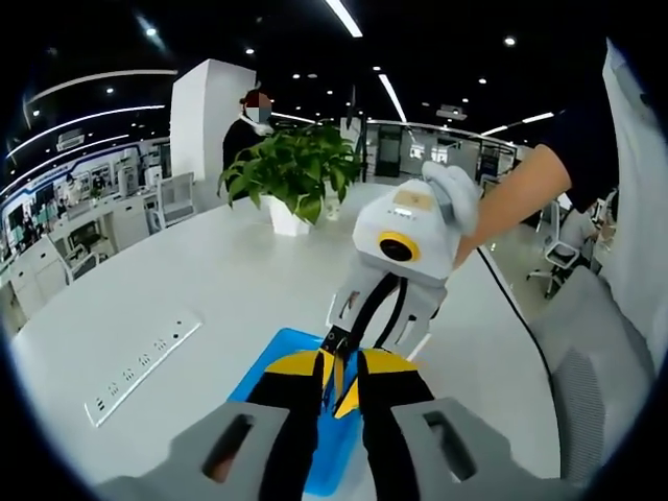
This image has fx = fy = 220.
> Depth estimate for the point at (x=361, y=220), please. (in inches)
That's 5.6 in.
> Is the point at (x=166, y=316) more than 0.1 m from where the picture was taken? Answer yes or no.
yes
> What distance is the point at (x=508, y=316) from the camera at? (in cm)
I'd estimate 32.3 cm.
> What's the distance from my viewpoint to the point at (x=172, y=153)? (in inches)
I'd estimate 97.0 in.
